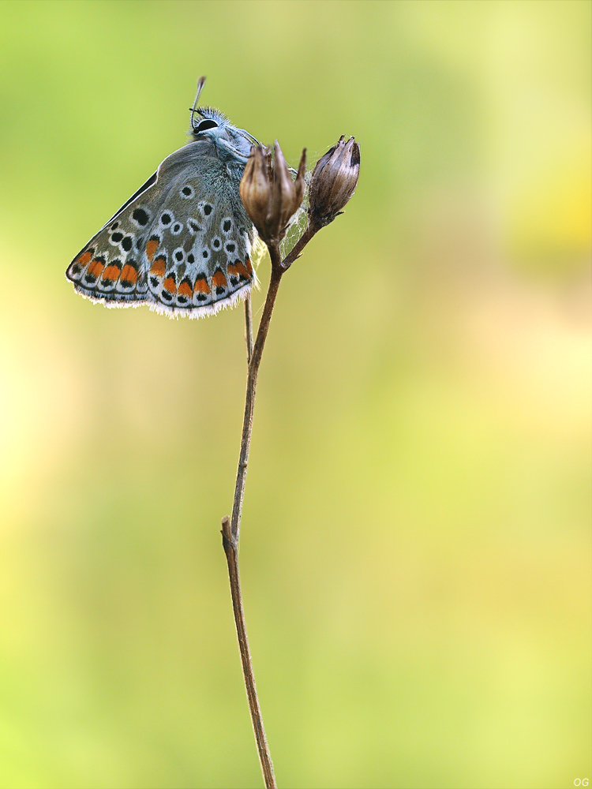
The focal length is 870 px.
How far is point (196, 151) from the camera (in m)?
0.086
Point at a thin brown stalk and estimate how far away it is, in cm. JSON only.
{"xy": [249, 327], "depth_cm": 7.3}
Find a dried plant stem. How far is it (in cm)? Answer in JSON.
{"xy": [252, 395], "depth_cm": 6.4}
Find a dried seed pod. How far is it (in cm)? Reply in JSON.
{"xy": [271, 192], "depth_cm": 6.6}
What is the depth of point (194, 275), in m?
0.082
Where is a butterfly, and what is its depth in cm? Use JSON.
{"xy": [179, 231], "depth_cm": 8.4}
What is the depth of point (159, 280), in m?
0.083
